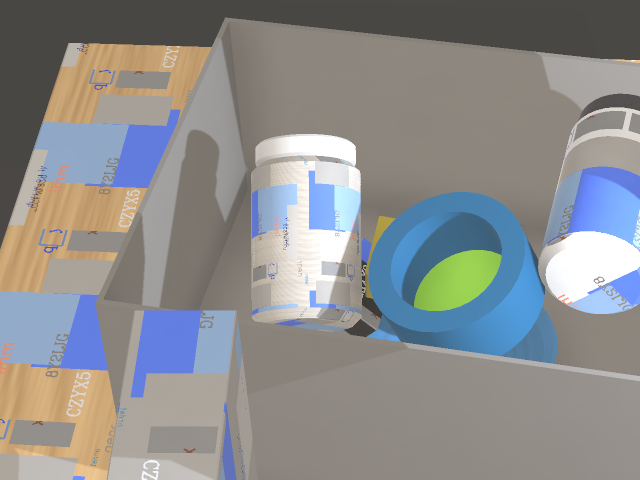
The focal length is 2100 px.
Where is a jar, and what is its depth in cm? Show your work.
Pixel: (306, 233)
Edge pixels: (251, 233), (360, 233)
Size in the image = 360 - 251 = 109 px
True size ~ 7.4 cm
Depth = focal length * true size / size in the image = 2100 * 7.4 / 109 = 142.6 cm
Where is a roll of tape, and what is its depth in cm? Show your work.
Pixel: (441, 240)
Edge pixels: (371, 258), (541, 282)
Size in the image = sqrt((541 - 371)**2 + (282 - 258)**2) = 172 px
True size ~ 11.3 cm
Depth = focal length * true size / size in the image = 2100 * 11.3 / 172 = 138.0 cm
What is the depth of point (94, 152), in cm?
170.6
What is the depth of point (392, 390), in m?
1.32
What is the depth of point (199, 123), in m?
1.50
